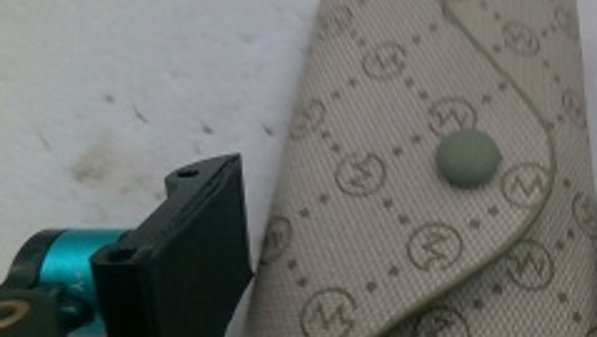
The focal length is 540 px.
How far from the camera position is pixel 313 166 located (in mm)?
95

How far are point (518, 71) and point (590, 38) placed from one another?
2.13 inches

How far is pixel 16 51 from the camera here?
146mm

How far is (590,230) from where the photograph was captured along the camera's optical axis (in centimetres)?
8.9

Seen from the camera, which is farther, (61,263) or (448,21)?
(448,21)

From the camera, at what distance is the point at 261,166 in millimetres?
126

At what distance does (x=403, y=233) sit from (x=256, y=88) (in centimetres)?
6.6

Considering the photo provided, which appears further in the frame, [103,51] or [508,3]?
[103,51]

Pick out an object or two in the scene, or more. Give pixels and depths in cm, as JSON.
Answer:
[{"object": "beige monogrammed key pouch", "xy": [440, 220], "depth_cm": 8.3}]

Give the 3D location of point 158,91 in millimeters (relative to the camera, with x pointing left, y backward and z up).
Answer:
(33, -138, 18)

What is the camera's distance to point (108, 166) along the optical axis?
0.128 meters

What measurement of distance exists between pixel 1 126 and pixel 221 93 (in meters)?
0.049

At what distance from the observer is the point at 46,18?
0.151m

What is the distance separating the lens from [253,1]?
0.151m

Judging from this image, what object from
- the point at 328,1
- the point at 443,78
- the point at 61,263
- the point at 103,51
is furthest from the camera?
the point at 103,51

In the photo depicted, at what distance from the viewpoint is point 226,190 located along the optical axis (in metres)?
0.085

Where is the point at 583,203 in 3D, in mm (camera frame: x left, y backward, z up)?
(-51, -91, -6)

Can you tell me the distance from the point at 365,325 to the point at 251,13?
98 millimetres
